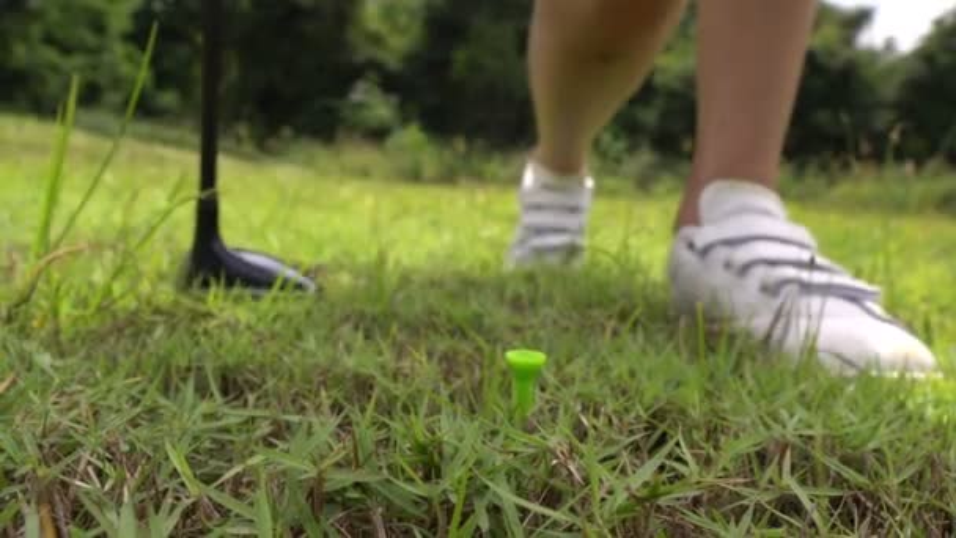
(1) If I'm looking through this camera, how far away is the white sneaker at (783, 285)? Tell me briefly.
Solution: About 118 cm from the camera.
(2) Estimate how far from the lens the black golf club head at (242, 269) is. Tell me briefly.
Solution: About 122 cm from the camera.
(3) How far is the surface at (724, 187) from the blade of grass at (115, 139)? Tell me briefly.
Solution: Roughly 50 cm.
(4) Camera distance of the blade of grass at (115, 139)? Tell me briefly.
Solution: Around 111 cm.
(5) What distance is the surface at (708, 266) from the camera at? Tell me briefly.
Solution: Roughly 124 cm from the viewpoint.
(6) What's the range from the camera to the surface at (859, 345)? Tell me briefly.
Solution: Approximately 111 cm.
